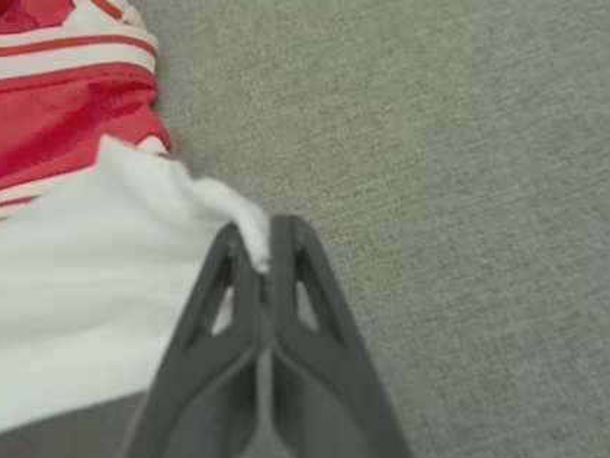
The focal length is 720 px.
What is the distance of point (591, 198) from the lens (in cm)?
16.8

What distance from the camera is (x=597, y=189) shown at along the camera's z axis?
16.9cm

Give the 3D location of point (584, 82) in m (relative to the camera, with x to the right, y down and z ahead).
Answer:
(0.072, -0.038, 0.188)

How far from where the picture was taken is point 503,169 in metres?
0.179

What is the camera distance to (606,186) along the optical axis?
0.168 metres

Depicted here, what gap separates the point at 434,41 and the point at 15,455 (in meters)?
0.159

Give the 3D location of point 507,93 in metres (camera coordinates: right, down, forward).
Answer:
(0.054, -0.036, 0.193)

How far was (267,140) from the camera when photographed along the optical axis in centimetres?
20.5

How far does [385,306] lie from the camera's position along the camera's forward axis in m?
0.165

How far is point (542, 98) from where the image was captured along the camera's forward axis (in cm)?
18.9

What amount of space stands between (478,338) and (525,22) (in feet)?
0.330

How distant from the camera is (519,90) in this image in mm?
193

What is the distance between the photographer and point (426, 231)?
0.569 ft

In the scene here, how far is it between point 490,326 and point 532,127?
57 mm

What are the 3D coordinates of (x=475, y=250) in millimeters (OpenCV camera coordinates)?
(39, 5, 167)

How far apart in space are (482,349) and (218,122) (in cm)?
10.5

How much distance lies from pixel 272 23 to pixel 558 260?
0.128m
